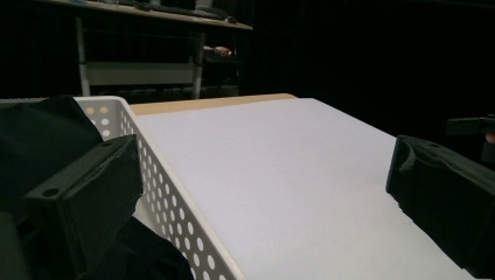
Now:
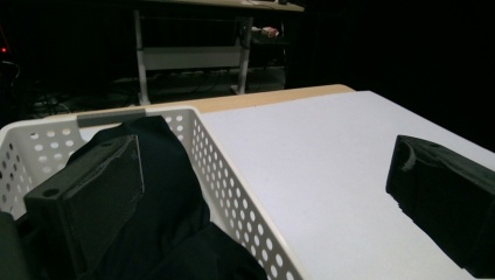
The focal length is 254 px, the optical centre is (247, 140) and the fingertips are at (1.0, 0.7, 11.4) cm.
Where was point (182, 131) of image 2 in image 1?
[108, 125]
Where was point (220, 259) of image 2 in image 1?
[134, 253]
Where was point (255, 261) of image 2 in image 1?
[179, 256]
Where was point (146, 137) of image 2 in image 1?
[53, 120]
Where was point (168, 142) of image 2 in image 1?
[80, 127]
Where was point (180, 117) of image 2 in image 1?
[105, 108]
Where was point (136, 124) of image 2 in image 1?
[38, 106]
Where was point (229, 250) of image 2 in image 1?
[150, 247]
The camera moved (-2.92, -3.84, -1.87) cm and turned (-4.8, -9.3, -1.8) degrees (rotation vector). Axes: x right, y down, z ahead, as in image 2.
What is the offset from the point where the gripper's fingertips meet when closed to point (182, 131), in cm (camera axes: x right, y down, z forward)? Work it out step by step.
In image 1: (108, 125)
Lens distortion: small
Corrected for the turn = (108, 125) rotated by (4.8, 9.3, 1.8) degrees = (157, 102)
Parallax in y = 102 - 131 = -29 px
Pixels from centre = 102 - 140 = -38 px
Depth = (focal length · move down - pixels from centre · move ahead) / parallax = (254 · (-3.84) - (-38) · (-1.87)) / (-29) = (-975.36 - 71.06) / (-29) = -1046.42 / (-29) = 36.1 cm
Right of the camera = (x - centre x) · depth / focal length = (182 - 247) · 36.1 / 254 = -9.2 cm
Down from the camera = (y - centre y) · depth / focal length = (131 - 140) · 36.1 / 254 = -1.3 cm
From the fingertips = (right, down, depth) - fingertips = (-9.2, -1.3, 36.1) - (1.0, 0.7, 11.4) = (-10.2, -2.0, 24.7) cm
Between the fingers? no
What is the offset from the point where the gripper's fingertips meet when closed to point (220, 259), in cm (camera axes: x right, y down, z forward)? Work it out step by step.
In image 1: (134, 253)
Lens distortion: small
Corrected for the turn = (134, 253) rotated by (4.8, 9.3, 1.8) degrees = (180, 220)
Parallax in x = 180 - 220 = -40 px
Pixels from centre = 180 - 247 = -67 px
Depth = (focal length · move right - pixels from centre · move ahead) / parallax = (254 · (-2.92) - (-67) · (-1.87)) / (-40) = (-741.68 - 125.29) / (-40) = -866.97 / (-40) = 21.7 cm
Right of the camera ≈ -2.4 cm
Down from the camera ≈ 10.3 cm
From the fingertips = (right, down, depth) - fingertips = (-2.4, 10.3, 21.7) - (1.0, 0.7, 11.4) = (-3.4, 9.6, 10.3) cm
Between the fingers? no
